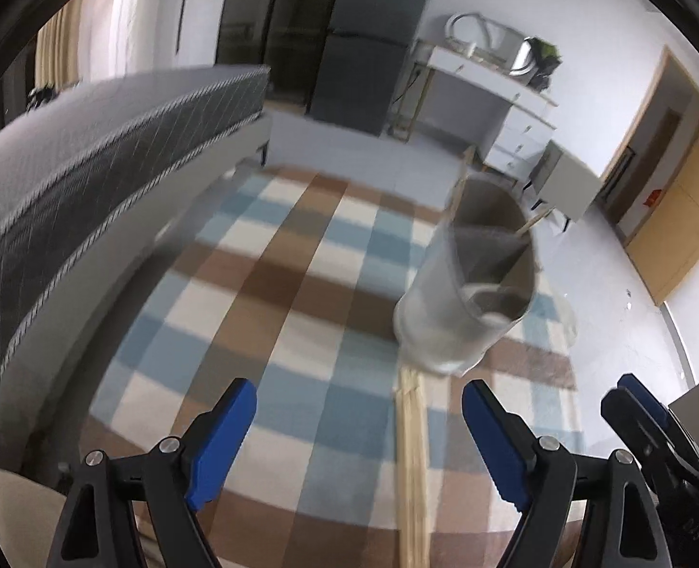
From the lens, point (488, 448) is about 8 centimetres away.
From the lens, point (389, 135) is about 179 centimetres away.
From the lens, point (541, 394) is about 31 centimetres away.
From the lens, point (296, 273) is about 35 centimetres away.
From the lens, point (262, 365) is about 27 centimetres away.
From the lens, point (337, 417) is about 25 centimetres away.
